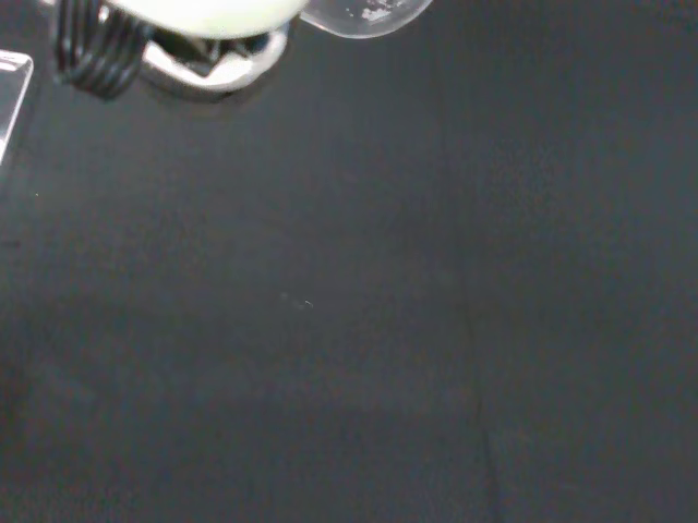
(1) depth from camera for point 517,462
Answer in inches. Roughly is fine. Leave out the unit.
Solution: 14
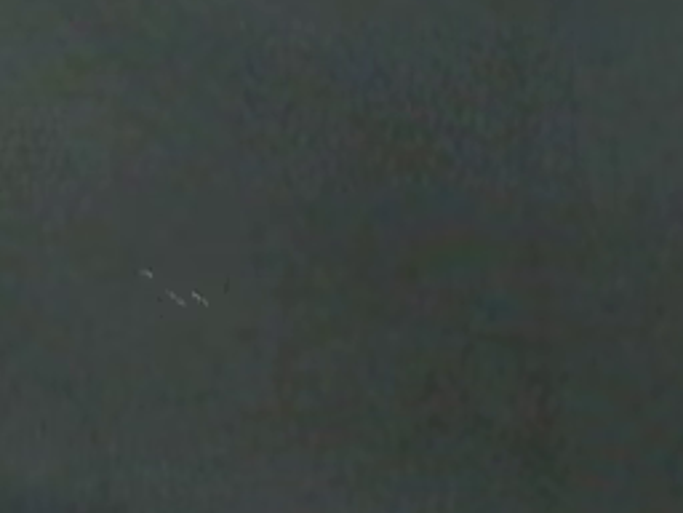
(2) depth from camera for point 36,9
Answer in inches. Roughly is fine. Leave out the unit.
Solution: 17
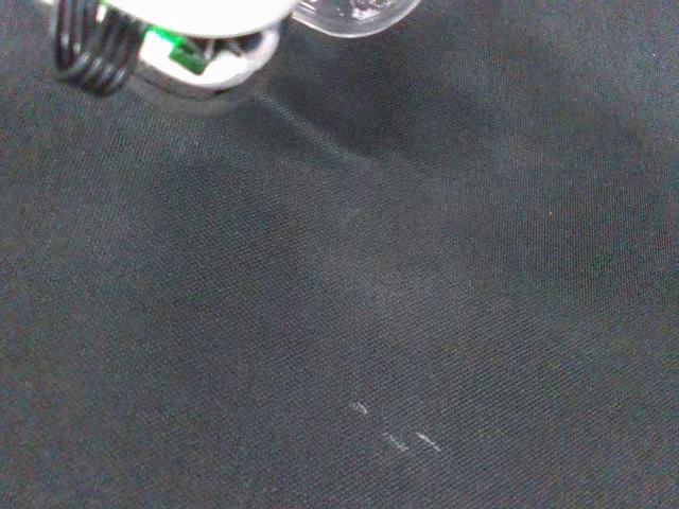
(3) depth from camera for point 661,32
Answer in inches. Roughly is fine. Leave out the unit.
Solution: 8
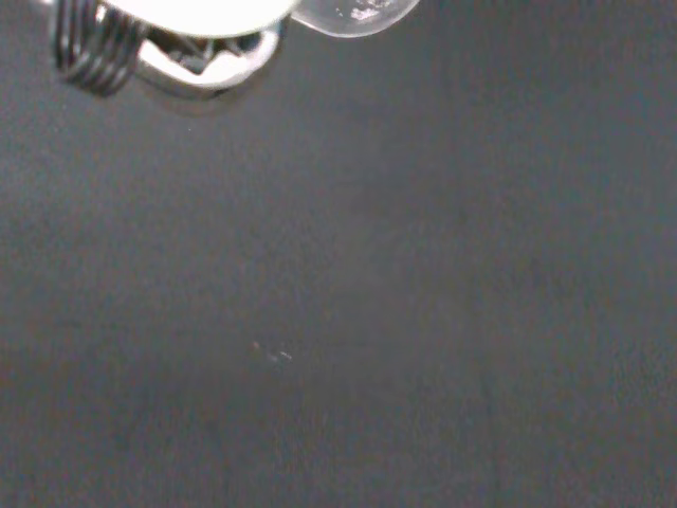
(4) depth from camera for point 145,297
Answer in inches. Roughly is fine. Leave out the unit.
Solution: 11
